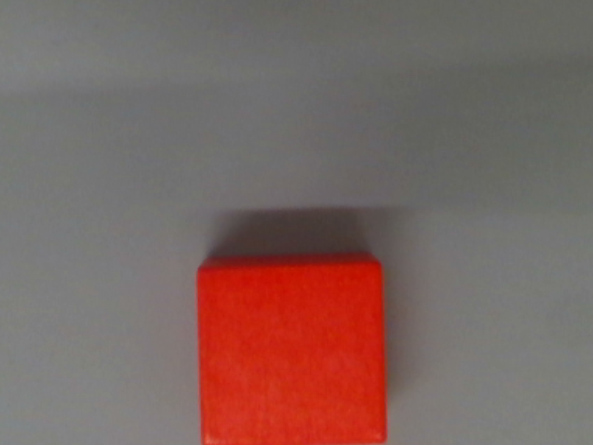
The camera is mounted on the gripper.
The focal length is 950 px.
the red block seen at <291, 353> depth:
22.7 centimeters
straight-line distance the spot at <335, 413> to the red block seen at <291, 353>:
1.7 centimeters
range to the spot at <335, 413>:
22.8 centimeters
depth to the spot at <200, 150>:
24.1 centimeters
the spot at <83, 190> depth estimate:
24.1 centimeters
the spot at <355, 367> depth value:
22.8 centimeters
camera depth of the spot at <184, 232>:
24.3 centimeters
